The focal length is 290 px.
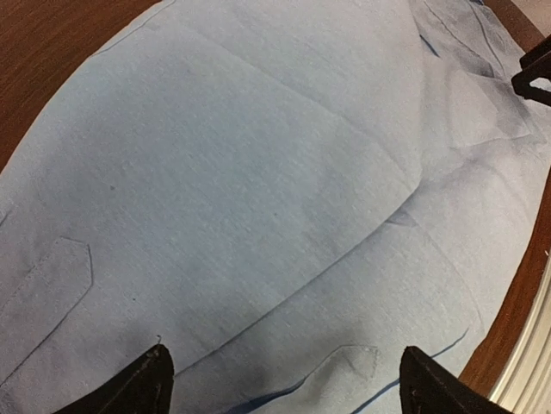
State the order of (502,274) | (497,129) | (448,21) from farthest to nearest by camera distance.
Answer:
(448,21) → (497,129) → (502,274)

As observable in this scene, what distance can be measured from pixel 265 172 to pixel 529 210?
180 millimetres

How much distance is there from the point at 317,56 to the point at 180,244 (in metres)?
0.13

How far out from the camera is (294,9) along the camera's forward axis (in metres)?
0.15

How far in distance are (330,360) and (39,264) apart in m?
0.14

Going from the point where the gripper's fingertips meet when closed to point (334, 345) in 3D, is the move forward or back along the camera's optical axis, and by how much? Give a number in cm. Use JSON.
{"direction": "forward", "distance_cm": 2.3}

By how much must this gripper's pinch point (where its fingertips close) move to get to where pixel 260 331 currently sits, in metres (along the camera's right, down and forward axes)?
(-0.010, -0.004, 0.022)

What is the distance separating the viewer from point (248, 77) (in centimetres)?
14.2

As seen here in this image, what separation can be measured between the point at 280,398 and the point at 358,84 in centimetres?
16.6

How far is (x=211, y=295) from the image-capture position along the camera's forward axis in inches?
4.63

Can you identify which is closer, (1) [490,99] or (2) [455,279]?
(2) [455,279]

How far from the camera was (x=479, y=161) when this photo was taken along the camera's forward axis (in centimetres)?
15.5

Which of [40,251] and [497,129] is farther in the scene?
[497,129]

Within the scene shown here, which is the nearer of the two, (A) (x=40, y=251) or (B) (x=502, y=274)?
(A) (x=40, y=251)

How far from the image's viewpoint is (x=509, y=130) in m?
0.18

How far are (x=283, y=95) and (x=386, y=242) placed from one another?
91 millimetres

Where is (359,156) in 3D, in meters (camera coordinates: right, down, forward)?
(0.039, -0.030, 0.141)

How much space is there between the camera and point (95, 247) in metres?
0.11

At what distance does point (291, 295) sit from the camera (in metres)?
0.12

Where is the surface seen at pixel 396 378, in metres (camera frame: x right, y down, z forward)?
(0.056, 0.079, 0.119)

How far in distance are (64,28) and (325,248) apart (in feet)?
0.78

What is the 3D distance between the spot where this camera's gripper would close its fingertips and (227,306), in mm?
37

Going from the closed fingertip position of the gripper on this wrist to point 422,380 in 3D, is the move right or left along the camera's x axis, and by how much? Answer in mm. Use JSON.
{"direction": "right", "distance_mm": 43}

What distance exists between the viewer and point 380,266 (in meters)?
0.12

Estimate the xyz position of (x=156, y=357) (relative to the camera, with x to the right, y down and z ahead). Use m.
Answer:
(-0.042, 0.047, 0.083)

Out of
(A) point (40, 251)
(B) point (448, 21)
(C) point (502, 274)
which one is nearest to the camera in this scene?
(A) point (40, 251)

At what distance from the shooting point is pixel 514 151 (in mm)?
164
